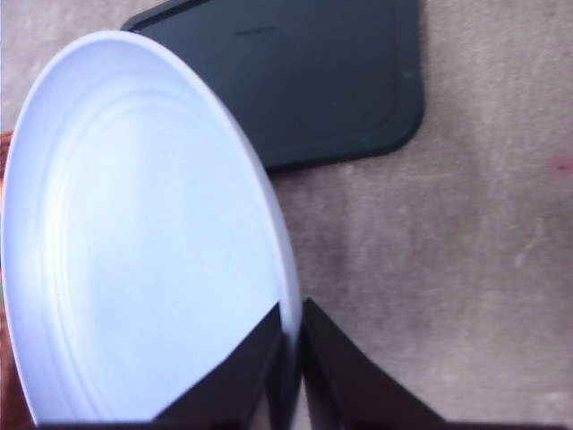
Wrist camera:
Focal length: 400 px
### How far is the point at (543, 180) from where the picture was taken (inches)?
7.1 inches

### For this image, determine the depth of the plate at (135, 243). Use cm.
18.6 centimetres

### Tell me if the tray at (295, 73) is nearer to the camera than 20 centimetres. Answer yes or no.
no

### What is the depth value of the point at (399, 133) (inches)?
8.3 inches

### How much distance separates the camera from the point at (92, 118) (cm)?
18.5 centimetres

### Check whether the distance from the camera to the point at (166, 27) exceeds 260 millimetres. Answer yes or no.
yes

